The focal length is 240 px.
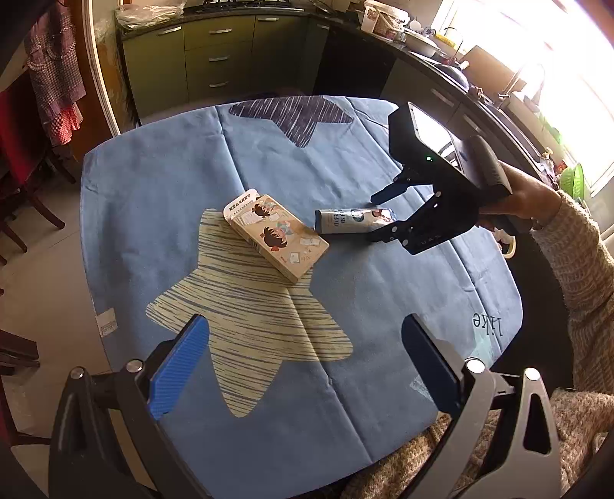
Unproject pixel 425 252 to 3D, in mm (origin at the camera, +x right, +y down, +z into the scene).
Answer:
(172, 1, 303)

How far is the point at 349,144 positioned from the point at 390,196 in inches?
5.17

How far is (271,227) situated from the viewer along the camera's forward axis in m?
0.255

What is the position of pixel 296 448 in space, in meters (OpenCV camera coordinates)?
(-0.008, 0.194, 0.173)

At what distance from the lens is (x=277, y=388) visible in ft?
0.655

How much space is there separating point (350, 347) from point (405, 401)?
97 millimetres

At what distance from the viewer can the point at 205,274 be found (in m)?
0.235

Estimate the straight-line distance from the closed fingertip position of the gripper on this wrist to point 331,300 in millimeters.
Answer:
124

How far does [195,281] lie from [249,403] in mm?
136

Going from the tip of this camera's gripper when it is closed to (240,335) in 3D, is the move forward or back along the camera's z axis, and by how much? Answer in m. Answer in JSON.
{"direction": "forward", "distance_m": 0.086}

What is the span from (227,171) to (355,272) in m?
0.214

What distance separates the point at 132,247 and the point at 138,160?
148mm

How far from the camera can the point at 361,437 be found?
186mm

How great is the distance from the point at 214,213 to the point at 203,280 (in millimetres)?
83

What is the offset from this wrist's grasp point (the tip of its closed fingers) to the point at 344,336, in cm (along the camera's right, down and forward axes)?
(4.2, 5.4, 10.3)

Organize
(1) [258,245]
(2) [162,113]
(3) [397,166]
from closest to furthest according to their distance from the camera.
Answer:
(1) [258,245] → (3) [397,166] → (2) [162,113]

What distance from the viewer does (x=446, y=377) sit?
0.066 metres

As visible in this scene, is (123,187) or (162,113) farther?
(162,113)

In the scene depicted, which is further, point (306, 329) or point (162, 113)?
point (162, 113)

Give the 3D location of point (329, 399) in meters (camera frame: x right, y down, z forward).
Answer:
(0.025, 0.147, 0.203)

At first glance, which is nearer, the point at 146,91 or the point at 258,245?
the point at 258,245

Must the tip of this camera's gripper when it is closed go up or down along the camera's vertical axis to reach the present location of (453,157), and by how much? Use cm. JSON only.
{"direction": "up", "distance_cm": 11.1}

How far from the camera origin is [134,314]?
0.653ft

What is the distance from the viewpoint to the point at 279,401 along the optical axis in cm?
19.4

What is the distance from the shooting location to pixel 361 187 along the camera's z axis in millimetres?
331

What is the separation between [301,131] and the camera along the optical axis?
360 mm

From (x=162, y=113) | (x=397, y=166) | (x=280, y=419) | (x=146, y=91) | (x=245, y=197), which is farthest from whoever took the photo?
(x=162, y=113)
